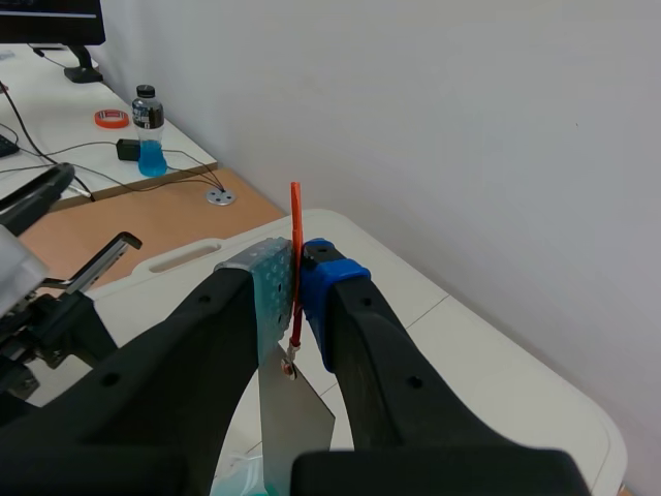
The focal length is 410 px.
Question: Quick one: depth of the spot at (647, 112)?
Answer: 47.8 cm

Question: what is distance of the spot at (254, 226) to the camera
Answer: 98.3 cm

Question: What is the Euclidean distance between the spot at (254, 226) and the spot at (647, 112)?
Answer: 77.1 cm

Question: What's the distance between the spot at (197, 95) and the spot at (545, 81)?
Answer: 91.9 cm

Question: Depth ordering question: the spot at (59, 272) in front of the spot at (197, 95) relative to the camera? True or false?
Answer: True

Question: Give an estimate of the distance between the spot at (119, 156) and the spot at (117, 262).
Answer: 39.0 cm

